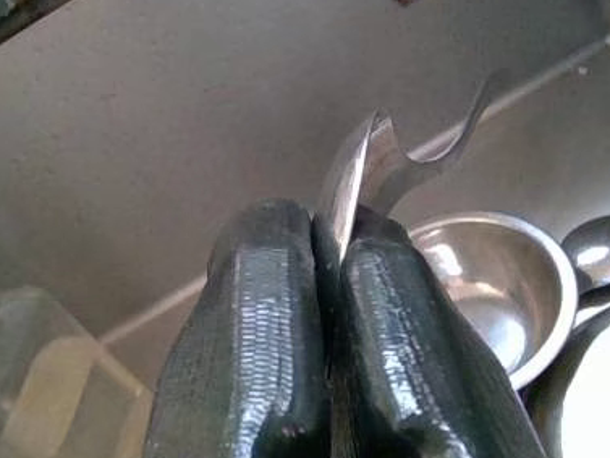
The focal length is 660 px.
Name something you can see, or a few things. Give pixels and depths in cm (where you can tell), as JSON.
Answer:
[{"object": "small steel bowl", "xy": [497, 284], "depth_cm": 35.0}, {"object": "clear plastic bottle", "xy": [38, 387]}, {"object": "spoon", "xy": [607, 250], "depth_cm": 35.3}, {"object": "thin curved metal utensil", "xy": [372, 156]}]

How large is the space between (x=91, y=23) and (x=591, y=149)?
303mm

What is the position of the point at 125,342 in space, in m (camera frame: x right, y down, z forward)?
(-0.124, 0.078, 0.435)

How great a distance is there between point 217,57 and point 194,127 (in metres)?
0.045

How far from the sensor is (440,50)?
1.348ft

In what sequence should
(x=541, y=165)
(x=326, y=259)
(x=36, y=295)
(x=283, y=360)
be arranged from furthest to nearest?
(x=541, y=165)
(x=36, y=295)
(x=326, y=259)
(x=283, y=360)

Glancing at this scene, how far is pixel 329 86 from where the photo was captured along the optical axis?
0.398 meters

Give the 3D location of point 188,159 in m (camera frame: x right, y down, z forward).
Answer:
(-0.073, -0.043, 0.391)

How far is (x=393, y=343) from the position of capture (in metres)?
0.065

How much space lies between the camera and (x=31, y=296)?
32.0cm

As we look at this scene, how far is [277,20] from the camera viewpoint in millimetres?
363

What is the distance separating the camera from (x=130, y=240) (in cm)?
40.8

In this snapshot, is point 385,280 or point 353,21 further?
point 353,21

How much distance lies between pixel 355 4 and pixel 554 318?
205mm

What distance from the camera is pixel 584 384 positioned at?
300mm

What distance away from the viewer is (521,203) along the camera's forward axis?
15.57 inches

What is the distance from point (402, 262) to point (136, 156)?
1.074ft

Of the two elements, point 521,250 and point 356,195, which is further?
point 521,250
